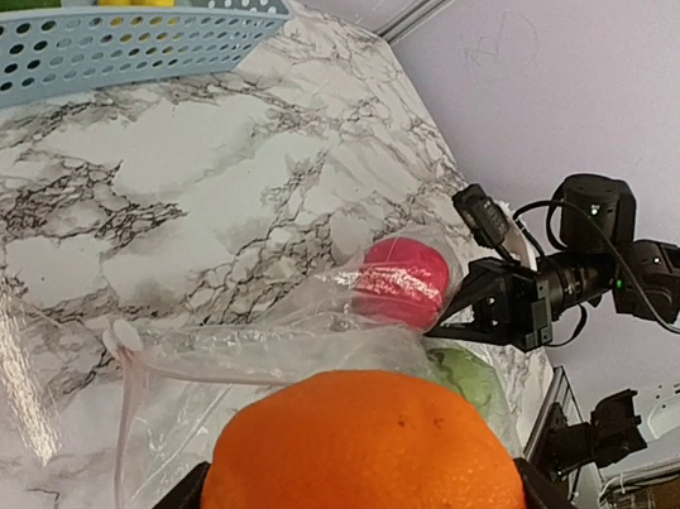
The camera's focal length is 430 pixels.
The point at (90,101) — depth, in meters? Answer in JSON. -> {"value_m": 0.252}
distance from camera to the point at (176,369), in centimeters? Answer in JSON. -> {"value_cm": 22.8}
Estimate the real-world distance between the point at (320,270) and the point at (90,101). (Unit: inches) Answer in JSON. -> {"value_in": 8.8}
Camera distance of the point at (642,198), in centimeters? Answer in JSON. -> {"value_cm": 57.8}
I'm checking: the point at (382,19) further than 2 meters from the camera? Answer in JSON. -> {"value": false}
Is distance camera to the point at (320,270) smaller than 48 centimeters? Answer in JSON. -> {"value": true}
